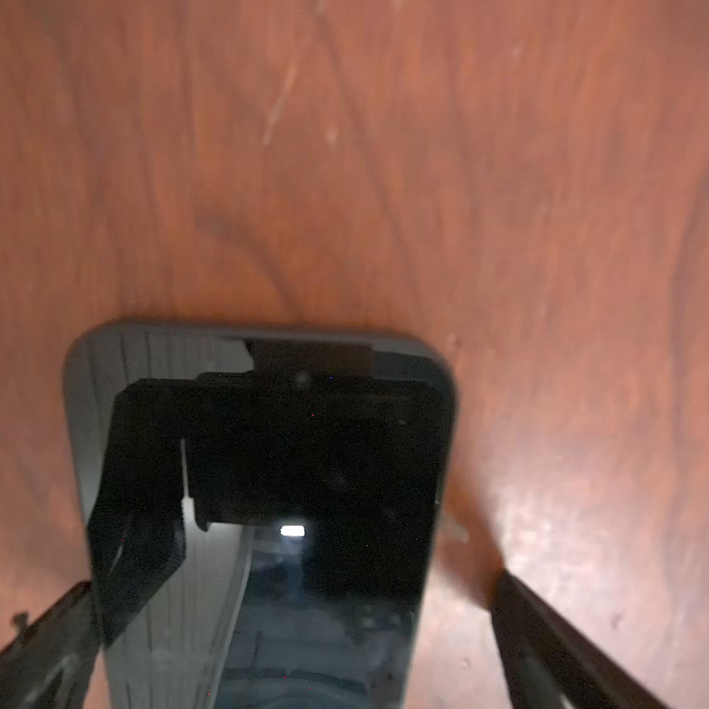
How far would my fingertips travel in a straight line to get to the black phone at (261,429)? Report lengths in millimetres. 42
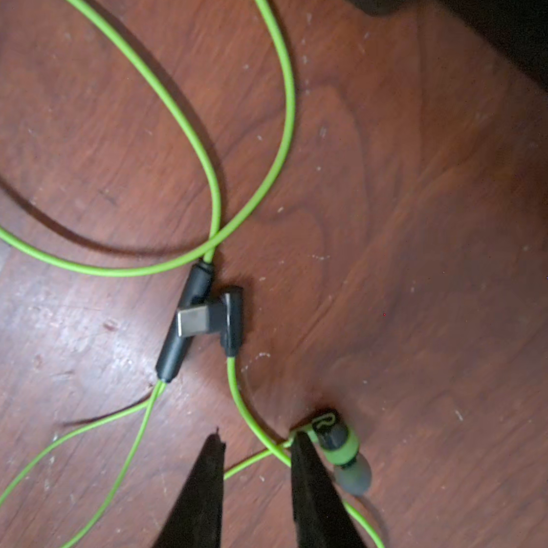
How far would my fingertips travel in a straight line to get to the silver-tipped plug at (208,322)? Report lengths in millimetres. 39
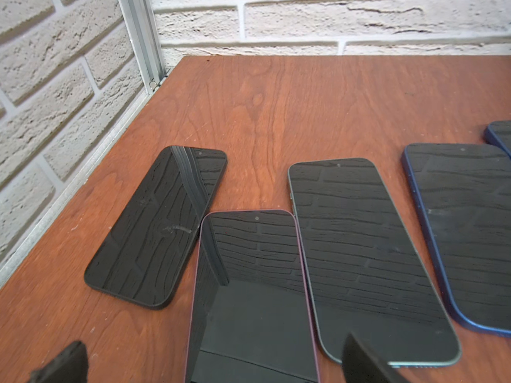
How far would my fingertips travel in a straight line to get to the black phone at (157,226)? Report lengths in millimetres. 135
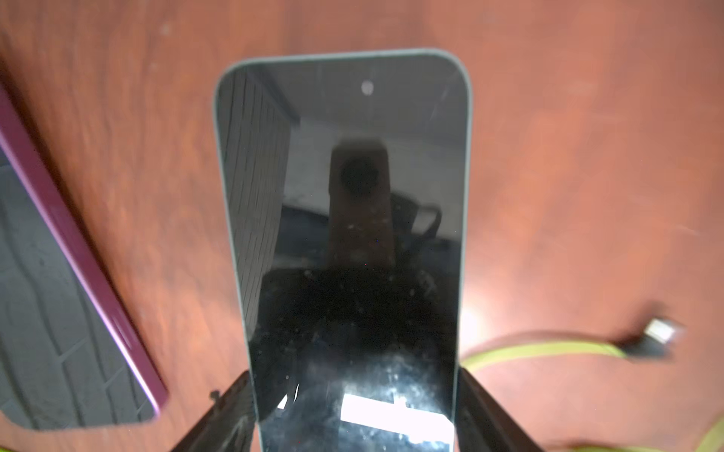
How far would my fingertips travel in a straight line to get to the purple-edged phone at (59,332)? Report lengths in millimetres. 129
